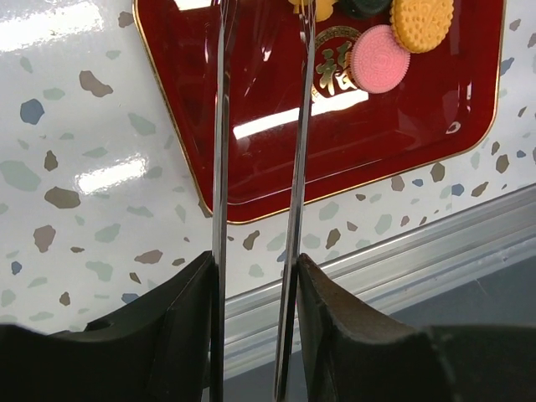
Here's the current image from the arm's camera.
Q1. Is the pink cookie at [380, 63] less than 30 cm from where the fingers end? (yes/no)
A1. Yes

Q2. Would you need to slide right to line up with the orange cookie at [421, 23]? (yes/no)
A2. Yes

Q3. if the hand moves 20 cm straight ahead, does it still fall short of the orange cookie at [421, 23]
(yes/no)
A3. No

